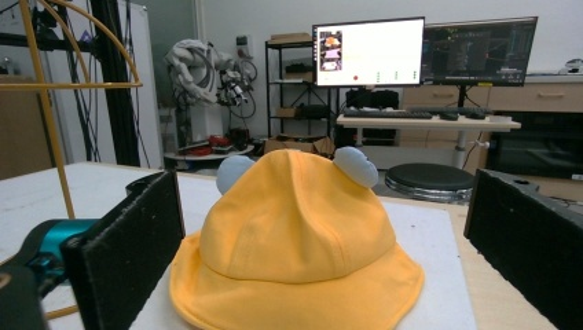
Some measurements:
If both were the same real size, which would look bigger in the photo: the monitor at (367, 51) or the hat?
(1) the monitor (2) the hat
2

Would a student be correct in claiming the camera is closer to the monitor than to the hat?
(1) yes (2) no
2

